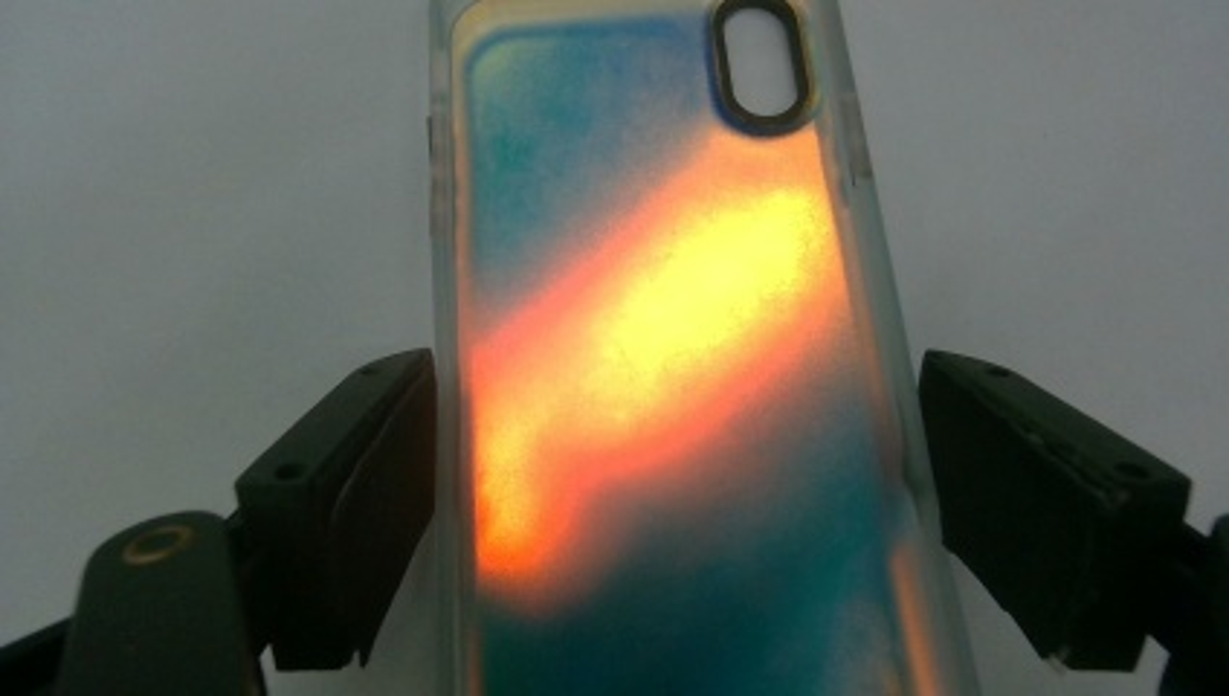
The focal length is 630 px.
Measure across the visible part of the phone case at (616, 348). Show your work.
True size ≈ 6.5 cm
Edge pixels: (438, 352), (902, 343)
Size in pixels = √((902 − 438)² + (352 − 343)²) = 464 px
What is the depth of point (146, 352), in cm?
10.7
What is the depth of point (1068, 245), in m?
0.112
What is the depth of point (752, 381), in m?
0.085
